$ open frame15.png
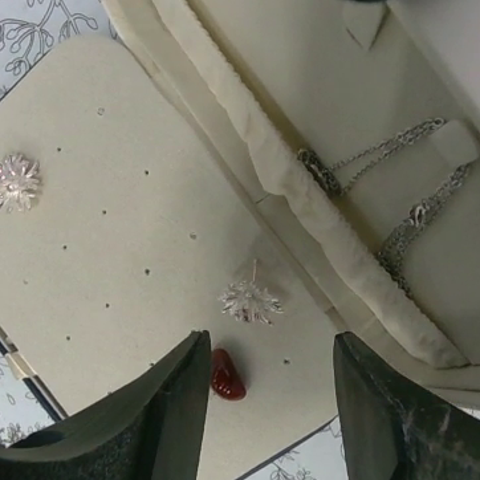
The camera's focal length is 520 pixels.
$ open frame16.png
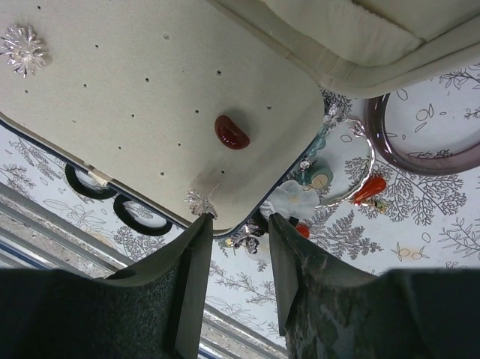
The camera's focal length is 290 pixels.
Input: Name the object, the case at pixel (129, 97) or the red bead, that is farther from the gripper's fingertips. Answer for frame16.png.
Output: case
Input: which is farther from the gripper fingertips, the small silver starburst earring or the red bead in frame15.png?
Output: small silver starburst earring
